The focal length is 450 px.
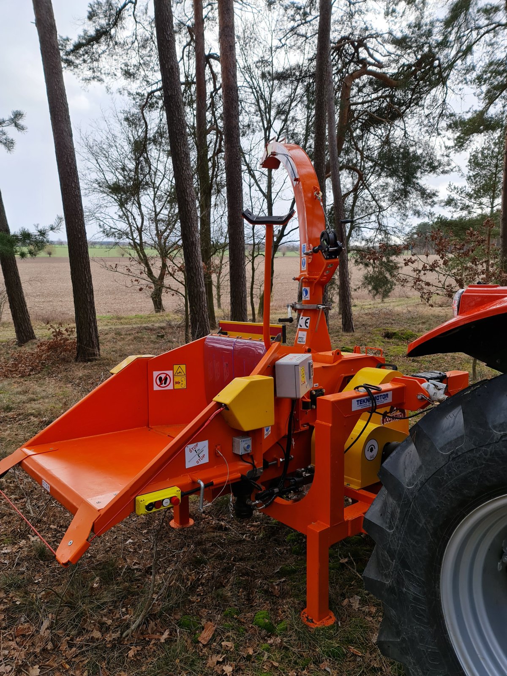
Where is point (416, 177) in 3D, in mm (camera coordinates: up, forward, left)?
(4942, 13898, -5007)

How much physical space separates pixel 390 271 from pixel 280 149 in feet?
39.0

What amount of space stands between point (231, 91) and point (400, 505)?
401 inches

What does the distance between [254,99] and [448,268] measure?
9.21 meters

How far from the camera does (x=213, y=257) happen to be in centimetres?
1773

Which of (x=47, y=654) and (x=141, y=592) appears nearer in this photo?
(x=47, y=654)

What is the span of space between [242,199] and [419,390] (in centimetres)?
837

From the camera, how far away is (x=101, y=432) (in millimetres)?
3385

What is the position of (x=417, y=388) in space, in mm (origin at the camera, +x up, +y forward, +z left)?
(-315, 2799, -1016)

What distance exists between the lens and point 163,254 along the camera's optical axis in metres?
11.7

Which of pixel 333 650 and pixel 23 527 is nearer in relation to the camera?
pixel 333 650

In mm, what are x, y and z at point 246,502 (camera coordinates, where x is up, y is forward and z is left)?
(-1001, 2744, 40)

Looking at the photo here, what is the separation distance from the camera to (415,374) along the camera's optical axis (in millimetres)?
3010

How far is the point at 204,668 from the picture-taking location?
2246 millimetres

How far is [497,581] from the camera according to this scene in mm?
1543

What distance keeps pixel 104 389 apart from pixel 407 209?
13484 mm

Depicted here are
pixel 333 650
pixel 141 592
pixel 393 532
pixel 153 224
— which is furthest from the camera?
pixel 153 224

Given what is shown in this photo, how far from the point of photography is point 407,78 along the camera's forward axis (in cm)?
1187

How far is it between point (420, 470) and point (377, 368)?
184cm

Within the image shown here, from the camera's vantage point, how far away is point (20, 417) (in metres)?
5.96

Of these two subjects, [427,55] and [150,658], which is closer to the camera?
[150,658]

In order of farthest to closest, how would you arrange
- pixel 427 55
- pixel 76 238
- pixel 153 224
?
pixel 153 224 → pixel 427 55 → pixel 76 238

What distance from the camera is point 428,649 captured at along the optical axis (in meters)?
1.53
